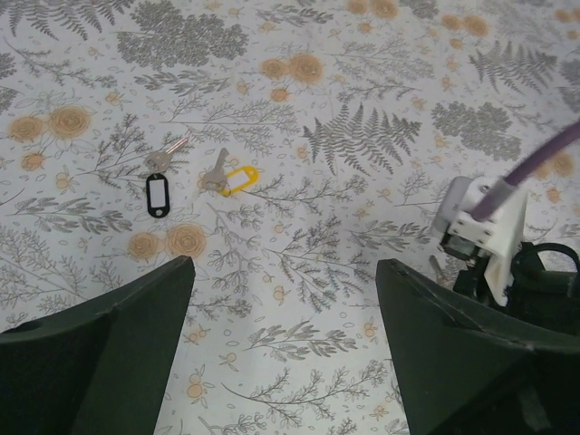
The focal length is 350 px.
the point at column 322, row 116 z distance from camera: 0.425 metres
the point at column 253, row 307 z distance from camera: 0.344 metres
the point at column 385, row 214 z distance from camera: 0.400 metres
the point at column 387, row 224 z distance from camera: 0.397 metres
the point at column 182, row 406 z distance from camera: 0.308 metres
